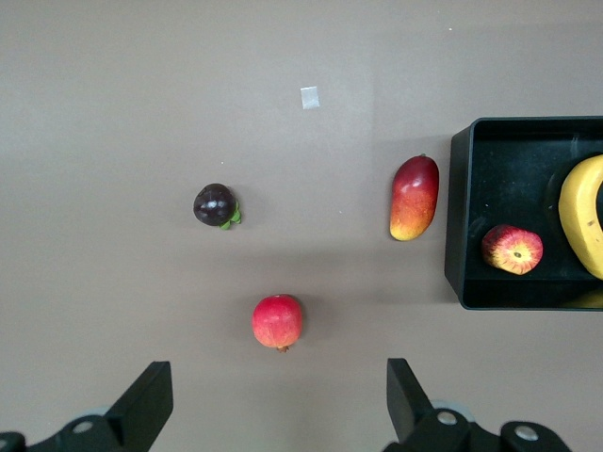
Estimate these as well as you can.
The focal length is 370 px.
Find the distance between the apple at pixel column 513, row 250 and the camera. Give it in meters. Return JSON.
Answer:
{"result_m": 0.487}
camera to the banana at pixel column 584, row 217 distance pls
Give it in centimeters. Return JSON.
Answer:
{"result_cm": 49.0}
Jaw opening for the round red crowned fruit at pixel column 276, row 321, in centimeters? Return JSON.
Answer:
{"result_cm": 7.5}
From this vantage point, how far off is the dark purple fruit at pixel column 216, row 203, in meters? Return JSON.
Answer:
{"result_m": 0.514}
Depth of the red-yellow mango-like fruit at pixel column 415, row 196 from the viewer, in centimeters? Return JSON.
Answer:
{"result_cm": 49.2}
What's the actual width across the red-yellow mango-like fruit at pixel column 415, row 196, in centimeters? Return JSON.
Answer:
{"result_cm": 6.0}
